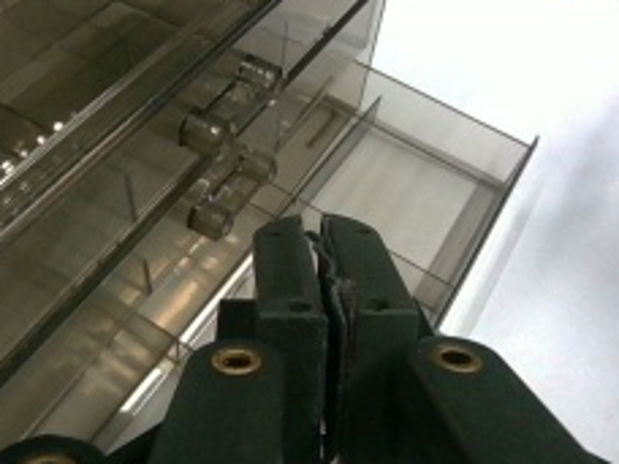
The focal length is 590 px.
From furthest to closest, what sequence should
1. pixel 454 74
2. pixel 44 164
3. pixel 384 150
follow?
pixel 454 74, pixel 384 150, pixel 44 164

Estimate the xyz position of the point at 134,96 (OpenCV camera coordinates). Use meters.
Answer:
(-0.037, -0.028, 0.121)

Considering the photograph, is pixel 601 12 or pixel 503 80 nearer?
pixel 503 80

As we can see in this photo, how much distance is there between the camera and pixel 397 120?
0.858 feet

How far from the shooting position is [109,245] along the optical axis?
13.3 cm

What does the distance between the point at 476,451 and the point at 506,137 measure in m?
0.202

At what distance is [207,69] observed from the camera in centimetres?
13.5

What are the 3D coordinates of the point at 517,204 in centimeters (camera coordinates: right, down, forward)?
(8.7, -1.1, 25.8)

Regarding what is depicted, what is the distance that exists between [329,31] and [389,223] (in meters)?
0.082

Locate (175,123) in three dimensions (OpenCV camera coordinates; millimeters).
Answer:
(-31, -25, 135)

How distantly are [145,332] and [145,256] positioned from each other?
3.2 centimetres

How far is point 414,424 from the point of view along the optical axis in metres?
0.070

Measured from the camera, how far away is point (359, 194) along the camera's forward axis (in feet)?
0.820

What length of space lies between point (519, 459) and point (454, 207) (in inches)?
7.96

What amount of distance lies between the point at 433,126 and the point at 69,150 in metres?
0.177

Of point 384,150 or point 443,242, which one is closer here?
point 443,242

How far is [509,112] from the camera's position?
29.3 centimetres

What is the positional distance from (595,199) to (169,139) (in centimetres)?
20.3

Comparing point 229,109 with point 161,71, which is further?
point 229,109

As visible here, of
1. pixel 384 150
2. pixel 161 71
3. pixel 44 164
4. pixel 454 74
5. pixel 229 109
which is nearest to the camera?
pixel 44 164

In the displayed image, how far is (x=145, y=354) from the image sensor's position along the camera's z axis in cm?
17.6

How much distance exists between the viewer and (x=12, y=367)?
117 mm

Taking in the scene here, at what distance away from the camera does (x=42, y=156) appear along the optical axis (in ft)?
0.350
